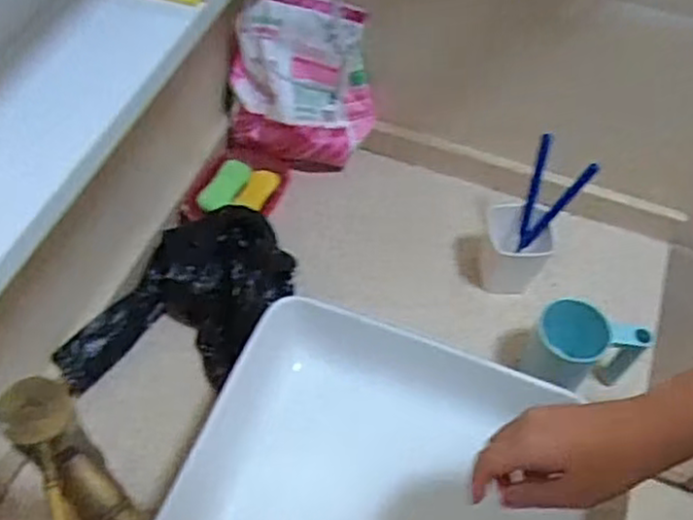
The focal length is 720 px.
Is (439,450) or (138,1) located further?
(439,450)

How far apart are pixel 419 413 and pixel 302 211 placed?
1.003 feet

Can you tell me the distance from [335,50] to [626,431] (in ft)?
1.857

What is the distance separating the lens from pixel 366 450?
70.3 cm

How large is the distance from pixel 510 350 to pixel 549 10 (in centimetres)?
35.5

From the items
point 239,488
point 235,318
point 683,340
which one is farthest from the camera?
point 683,340

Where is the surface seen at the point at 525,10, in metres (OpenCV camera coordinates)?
(0.177, -0.247, 0.738)

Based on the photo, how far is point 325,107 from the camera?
0.902 m

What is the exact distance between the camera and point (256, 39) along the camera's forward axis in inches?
33.56

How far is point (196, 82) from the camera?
87.0 cm

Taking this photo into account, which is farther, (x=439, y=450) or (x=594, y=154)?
(x=594, y=154)

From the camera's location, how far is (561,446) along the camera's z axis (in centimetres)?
47.7

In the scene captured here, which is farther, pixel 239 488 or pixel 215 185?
pixel 215 185

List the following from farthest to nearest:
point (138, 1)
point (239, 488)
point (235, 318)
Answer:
point (235, 318), point (239, 488), point (138, 1)

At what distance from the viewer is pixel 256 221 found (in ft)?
2.703

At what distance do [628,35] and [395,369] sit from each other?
1.300 feet

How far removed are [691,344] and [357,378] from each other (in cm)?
49.9

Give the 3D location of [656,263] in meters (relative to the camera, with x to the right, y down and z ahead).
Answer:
(0.365, 0.006, 0.868)

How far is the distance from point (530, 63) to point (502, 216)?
0.162 m

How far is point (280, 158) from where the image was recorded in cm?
92.7

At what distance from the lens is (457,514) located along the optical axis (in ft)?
2.279

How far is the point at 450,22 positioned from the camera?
0.819m

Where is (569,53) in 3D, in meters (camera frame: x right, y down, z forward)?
(0.224, -0.207, 0.748)
